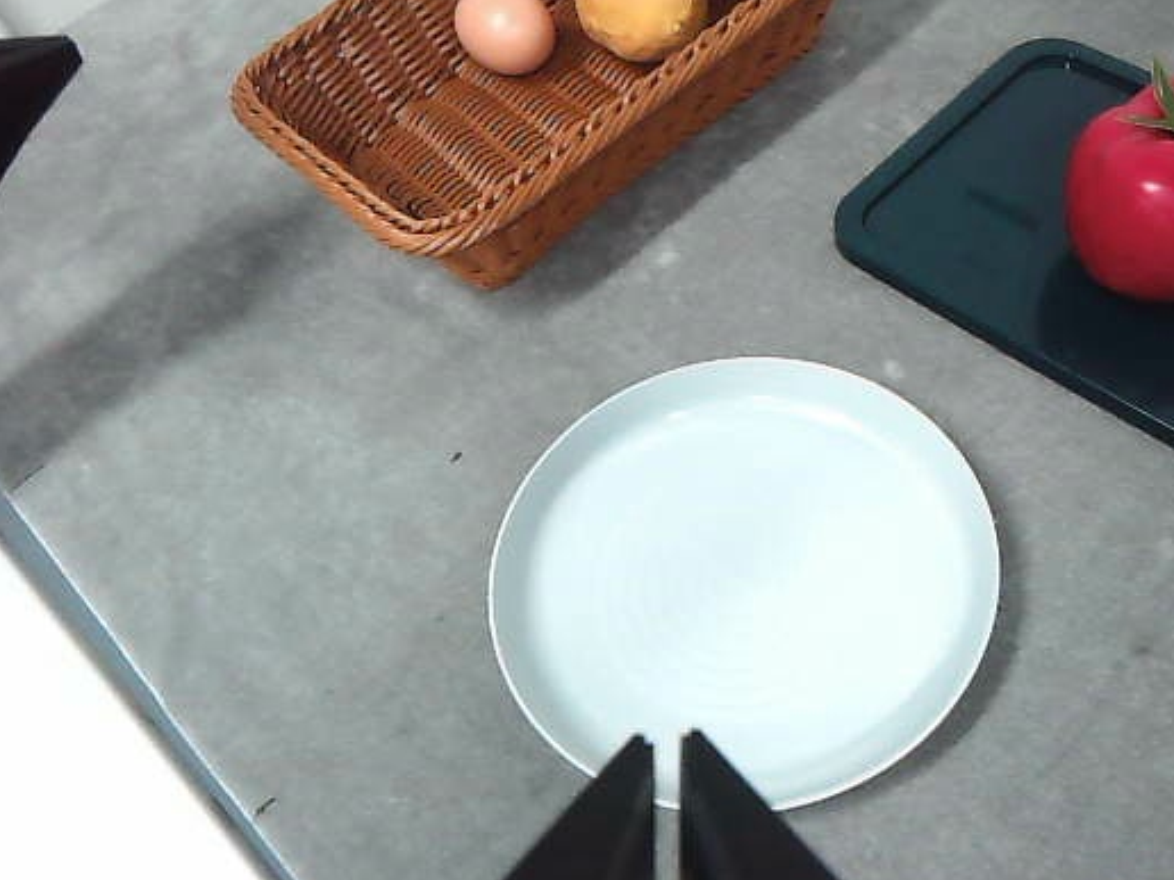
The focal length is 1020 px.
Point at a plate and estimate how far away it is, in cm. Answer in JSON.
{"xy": [747, 555], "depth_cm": 39.0}
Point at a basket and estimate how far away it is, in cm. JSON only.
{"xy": [465, 164], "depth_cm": 53.3}
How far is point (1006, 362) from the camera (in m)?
0.416
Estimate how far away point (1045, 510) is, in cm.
38.0
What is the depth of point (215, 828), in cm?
37.9
